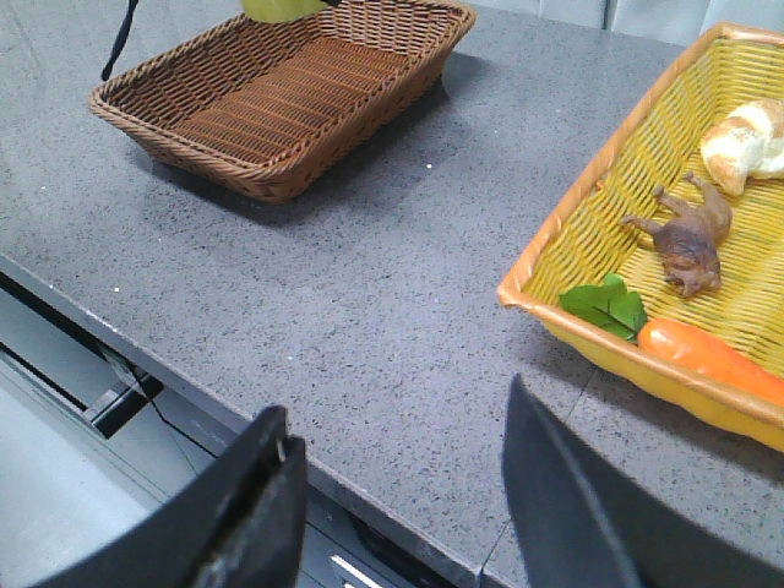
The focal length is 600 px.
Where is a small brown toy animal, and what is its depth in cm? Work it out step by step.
Position in the image: (687, 241)
Opposite edges: (656, 189), (720, 272)
Size in the image = √((720 − 656)² + (272 − 189)²) = 105 px
True size ≈ 7.5 cm
Distance from the camera = focal length × true size ÷ size in the image = 600 × 7.5 ÷ 105 = 42.9 cm
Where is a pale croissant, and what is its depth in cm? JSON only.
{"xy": [741, 147], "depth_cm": 46.6}
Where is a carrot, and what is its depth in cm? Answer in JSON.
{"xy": [676, 342], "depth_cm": 34.8}
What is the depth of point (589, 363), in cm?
39.7
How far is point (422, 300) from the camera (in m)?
0.45
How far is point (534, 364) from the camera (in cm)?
39.9
